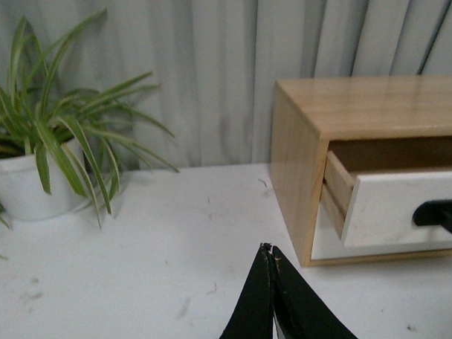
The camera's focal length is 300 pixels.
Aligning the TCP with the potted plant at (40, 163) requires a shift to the left.
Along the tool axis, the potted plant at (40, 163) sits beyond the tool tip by 26.2 centimeters.
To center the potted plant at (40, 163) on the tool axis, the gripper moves 25.6 centimeters left and 9.8 centimeters down.
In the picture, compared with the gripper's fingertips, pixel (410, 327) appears lower.
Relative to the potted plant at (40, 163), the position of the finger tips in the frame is lower.
